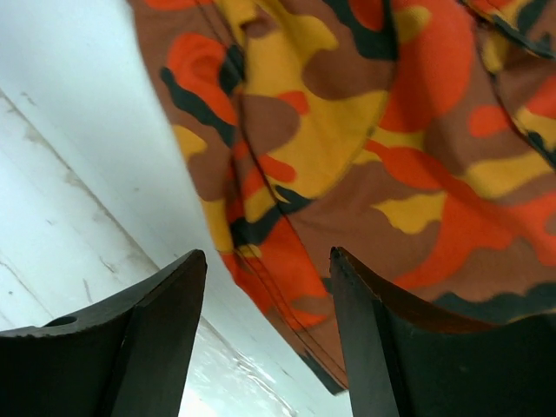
Operator: How far away from the viewer does point column 322, row 281 sit?
Robot: 0.214 meters
Operator: Give me the depth of point column 290, row 254.
Robot: 0.217 meters
Operator: ok so point column 390, row 400 and point column 261, row 270, which one is further away from the camera in this shot
Robot: Point column 261, row 270
Operator: Can you see whether point column 145, row 356 or point column 236, row 229 is farther from the camera?
Robot: Point column 236, row 229
